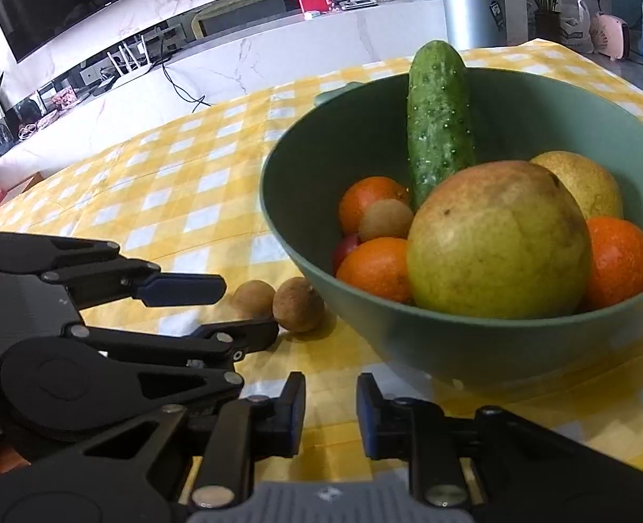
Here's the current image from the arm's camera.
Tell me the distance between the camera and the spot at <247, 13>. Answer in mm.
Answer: 1583 mm.
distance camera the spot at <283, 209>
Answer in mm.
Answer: 171 mm.
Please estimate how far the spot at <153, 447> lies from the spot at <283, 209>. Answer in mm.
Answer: 121 mm.
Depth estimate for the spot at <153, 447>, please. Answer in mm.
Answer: 68 mm.
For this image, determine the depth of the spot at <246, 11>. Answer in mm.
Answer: 1576 mm.
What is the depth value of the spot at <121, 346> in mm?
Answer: 126 mm.
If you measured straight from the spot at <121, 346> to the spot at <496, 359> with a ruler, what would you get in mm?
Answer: 125 mm.
